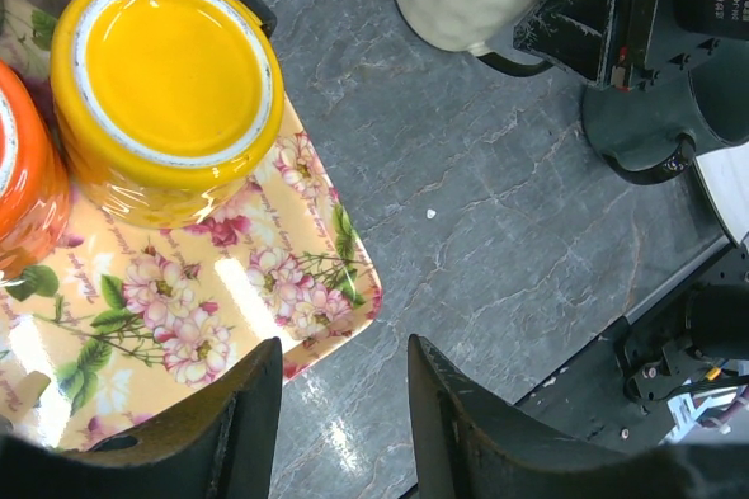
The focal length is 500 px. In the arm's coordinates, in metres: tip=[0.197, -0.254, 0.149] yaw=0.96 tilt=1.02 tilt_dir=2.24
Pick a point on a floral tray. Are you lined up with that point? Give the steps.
Floral tray: pixel (132, 316)
Spot straight below the gripper: (242, 340)
Gap right in the image ~ -0.056 m
Gap up in the image ~ 0.012 m
Image right, in the arm's axes = (cos(yaw), sin(yaw)) = (cos(0.96), sin(0.96)) = (0.574, 0.819)
Image up, in the arm's axes = (-sin(yaw), cos(yaw)) = (-0.819, 0.574)
Move = gap right * image right + gap up * image up = -0.056 * (0.574, 0.819) + 0.012 * (-0.819, 0.574) = (-0.042, -0.039) m
Goal = tip + move = (0.197, -0.254) + (-0.042, -0.039) = (0.155, -0.293) m
Distance to move = sqrt((-0.042)**2 + (-0.039)**2) = 0.057 m
Lined up (within 0.02 m)? 0.057 >= 0.02, so no
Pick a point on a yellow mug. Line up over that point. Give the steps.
Yellow mug: pixel (166, 73)
Spot straight below the gripper: (242, 340)
Gap right in the image ~ -0.050 m
Gap up in the image ~ 0.097 m
Image right, in the arm's axes = (cos(yaw), sin(yaw)) = (cos(0.96), sin(0.96)) = (0.574, 0.819)
Image up, in the arm's axes = (-sin(yaw), cos(yaw)) = (-0.819, 0.574)
Move = gap right * image right + gap up * image up = -0.050 * (0.574, 0.819) + 0.097 * (-0.819, 0.574) = (-0.108, 0.015) m
Goal = tip + move = (0.197, -0.254) + (-0.108, 0.015) = (0.089, -0.239) m
Distance to move = sqrt((-0.108)**2 + 0.015**2) = 0.109 m
Lined up before the move (within 0.02 m)? 0.109 >= 0.02, so no
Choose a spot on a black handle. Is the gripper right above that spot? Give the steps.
Black handle: pixel (682, 158)
Spot straight below the gripper: (242, 340)
Gap right in the image ~ 0.269 m
Gap up in the image ~ 0.116 m
Image right, in the arm's axes = (cos(yaw), sin(yaw)) = (cos(0.96), sin(0.96)) = (0.574, 0.819)
Image up, in the arm's axes = (-sin(yaw), cos(yaw)) = (-0.819, 0.574)
Move = gap right * image right + gap up * image up = 0.269 * (0.574, 0.819) + 0.116 * (-0.819, 0.574) = (0.059, 0.287) m
Goal = tip + move = (0.197, -0.254) + (0.059, 0.287) = (0.256, 0.033) m
Distance to move = sqrt(0.059**2 + 0.287**2) = 0.293 m
Lined up (within 0.02 m)? 0.293 >= 0.02, so no
